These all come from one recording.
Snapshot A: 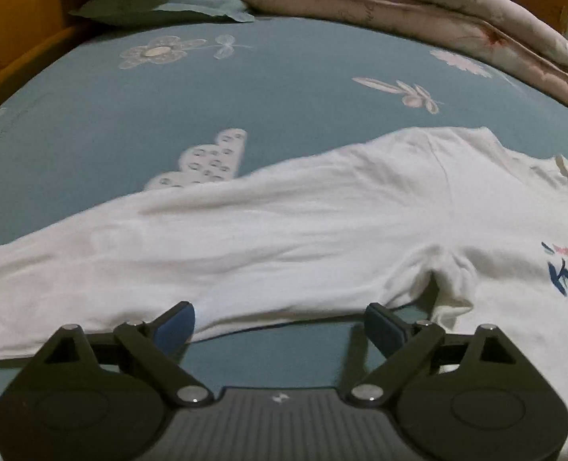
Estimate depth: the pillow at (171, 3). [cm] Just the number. 48.3
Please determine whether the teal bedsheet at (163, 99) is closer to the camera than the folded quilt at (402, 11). yes
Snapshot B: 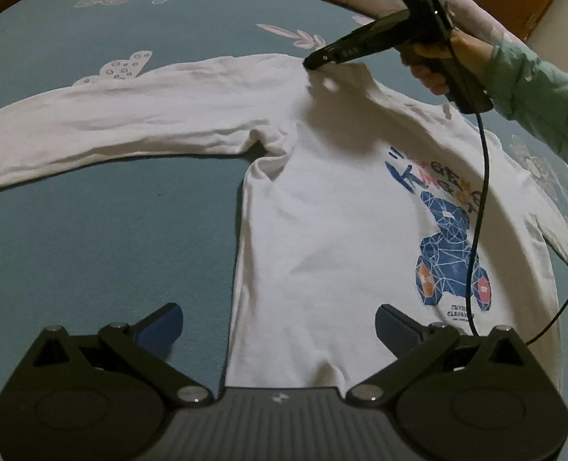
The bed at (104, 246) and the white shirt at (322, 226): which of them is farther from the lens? white shirt
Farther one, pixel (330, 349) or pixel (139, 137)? pixel (139, 137)
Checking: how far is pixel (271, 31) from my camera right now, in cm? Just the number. 38.1
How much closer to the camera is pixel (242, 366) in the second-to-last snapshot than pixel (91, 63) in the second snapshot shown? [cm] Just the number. 11.1
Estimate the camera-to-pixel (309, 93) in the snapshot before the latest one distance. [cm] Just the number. 31.4
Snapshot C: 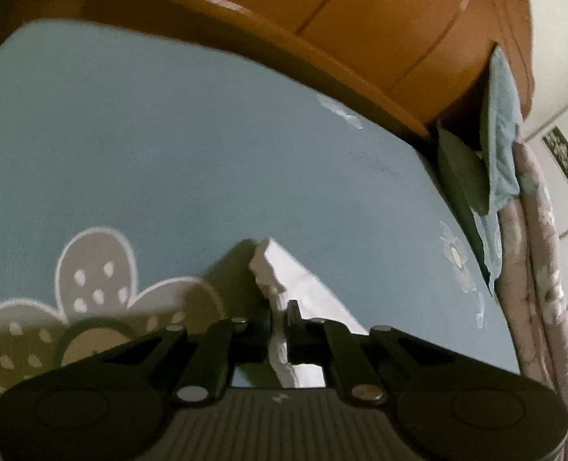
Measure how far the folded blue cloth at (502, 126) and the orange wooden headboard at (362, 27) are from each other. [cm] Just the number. 48.0
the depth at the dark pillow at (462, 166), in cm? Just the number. 66.4
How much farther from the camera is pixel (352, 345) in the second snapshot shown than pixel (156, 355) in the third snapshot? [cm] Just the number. 10.9
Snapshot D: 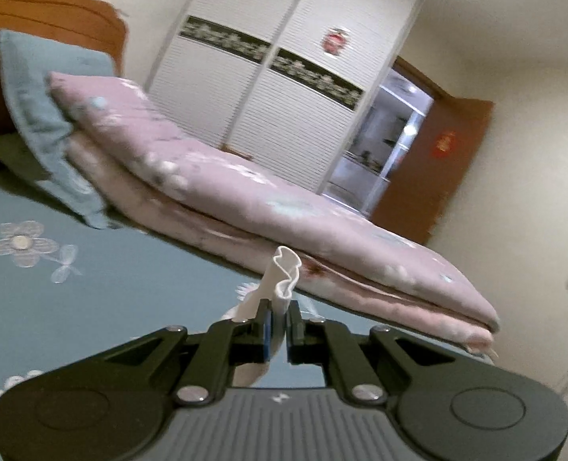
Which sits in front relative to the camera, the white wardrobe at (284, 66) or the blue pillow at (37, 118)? blue pillow
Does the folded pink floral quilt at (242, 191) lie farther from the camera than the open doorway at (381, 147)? no
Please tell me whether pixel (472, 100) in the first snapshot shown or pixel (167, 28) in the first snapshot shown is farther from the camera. pixel (167, 28) in the first snapshot shown
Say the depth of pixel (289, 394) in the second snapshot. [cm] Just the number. 6.3
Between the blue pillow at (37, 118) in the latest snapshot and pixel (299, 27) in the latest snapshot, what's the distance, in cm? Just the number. 198.9
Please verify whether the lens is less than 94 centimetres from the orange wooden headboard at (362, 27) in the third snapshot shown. yes
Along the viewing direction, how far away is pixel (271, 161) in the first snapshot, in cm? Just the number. 24.1
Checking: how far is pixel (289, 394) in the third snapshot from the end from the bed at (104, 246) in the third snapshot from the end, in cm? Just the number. 16.2
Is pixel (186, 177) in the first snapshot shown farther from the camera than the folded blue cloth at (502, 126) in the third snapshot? no
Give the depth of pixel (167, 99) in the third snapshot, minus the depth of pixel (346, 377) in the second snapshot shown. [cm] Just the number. 5.1
